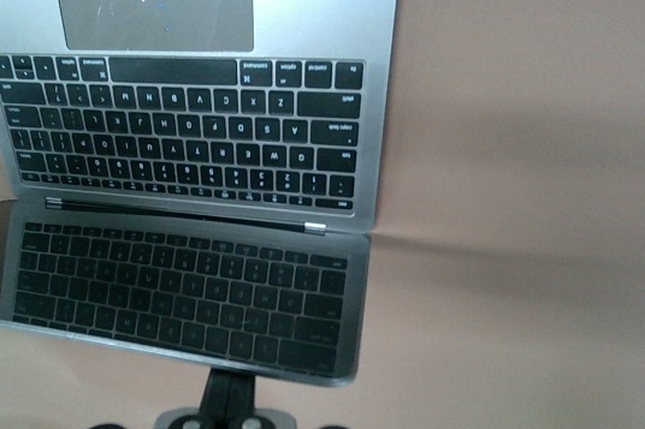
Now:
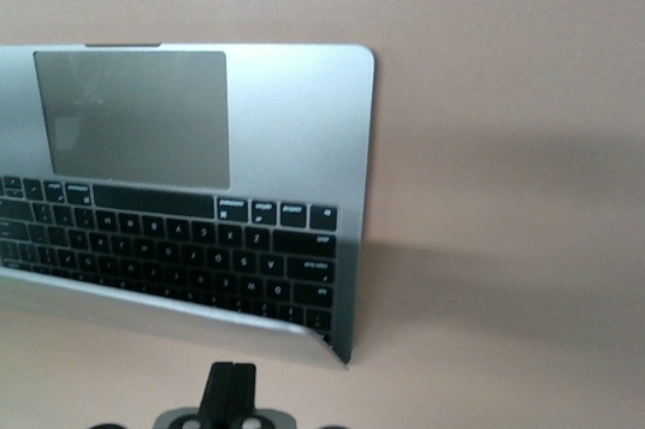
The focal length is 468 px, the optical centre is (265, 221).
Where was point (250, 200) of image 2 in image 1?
[275, 60]
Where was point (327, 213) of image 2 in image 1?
[354, 69]
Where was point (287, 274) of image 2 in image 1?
[310, 140]
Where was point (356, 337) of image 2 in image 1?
[378, 204]
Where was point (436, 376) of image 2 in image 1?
[455, 239]
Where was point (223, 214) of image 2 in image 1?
[246, 79]
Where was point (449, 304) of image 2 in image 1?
[471, 161]
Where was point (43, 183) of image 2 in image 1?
[56, 59]
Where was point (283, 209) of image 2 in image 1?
[308, 69]
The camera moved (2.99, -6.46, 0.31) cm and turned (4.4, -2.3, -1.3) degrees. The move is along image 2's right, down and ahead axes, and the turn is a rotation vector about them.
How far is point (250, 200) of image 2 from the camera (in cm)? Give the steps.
Same point in image 1: (275, 60)
Lens distortion: small
Without the rotation = (275, 60) rotated by (-4.4, 2.3, 1.3) degrees = (297, 99)
Disparity in y = 99 - 200 = -101 px
Pixels from centre = 99 - 221 = -122 px
Depth = (focal length * move down - pixels from centre * move ahead) / disparity = (468 * (-6.46) - (-122) * 0.31) / (-101) = (-3023.28 - (-37.82)) / (-101) = -2985.46 / (-101) = 29.6 cm
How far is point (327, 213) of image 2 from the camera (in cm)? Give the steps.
Same point in image 1: (354, 69)
Lens distortion: small
Without the rotation = (354, 69) rotated by (-4.4, 2.3, 1.3) degrees = (374, 109)
Disparity in y = 109 - 213 = -104 px
Pixels from centre = 109 - 221 = -112 px
Depth = (focal length * move down - pixels from centre * move ahead) / disparity = (468 * (-6.46) - (-112) * 0.31) / (-104) = (-3023.28 - (-34.72)) / (-104) = -2988.56 / (-104) = 28.7 cm
